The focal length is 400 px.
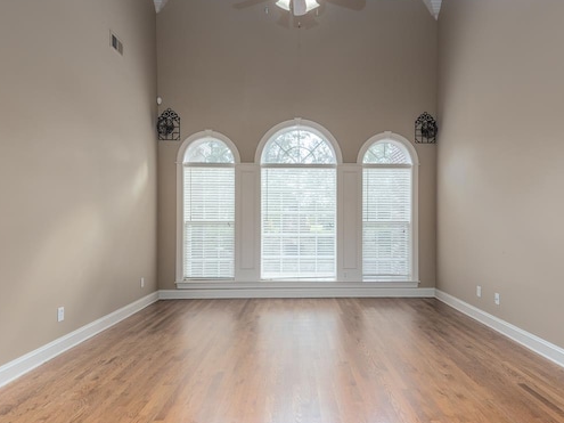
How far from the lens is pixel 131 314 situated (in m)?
5.08

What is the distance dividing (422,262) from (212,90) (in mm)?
4083

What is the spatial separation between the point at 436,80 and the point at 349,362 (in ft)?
14.8

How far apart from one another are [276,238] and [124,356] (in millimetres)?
2873

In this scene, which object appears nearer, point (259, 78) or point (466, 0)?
point (466, 0)

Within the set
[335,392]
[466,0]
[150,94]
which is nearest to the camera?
[335,392]

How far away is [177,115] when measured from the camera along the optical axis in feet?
19.7

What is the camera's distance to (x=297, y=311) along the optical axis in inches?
198

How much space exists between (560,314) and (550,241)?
0.61 meters

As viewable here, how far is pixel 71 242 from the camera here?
3817 mm

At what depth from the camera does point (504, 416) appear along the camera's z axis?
7.48 ft

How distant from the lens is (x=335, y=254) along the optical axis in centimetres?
593

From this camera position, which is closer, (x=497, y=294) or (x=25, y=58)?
(x=25, y=58)

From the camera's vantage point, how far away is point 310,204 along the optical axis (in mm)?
5991

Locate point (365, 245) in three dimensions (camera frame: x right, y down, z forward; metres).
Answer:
(1.27, 0.52, 5.90)

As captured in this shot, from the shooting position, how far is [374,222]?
592 cm

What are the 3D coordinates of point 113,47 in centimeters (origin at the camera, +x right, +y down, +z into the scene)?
(-190, -186, 463)

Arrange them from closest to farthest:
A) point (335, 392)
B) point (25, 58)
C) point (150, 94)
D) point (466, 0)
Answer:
point (335, 392) < point (25, 58) < point (466, 0) < point (150, 94)

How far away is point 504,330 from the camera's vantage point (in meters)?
3.91

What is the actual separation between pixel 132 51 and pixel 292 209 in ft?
9.75

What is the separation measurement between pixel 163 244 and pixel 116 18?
3.01 meters

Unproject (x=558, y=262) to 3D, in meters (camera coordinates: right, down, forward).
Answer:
(2.31, 0.43, 3.13)

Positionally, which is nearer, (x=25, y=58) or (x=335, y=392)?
(x=335, y=392)
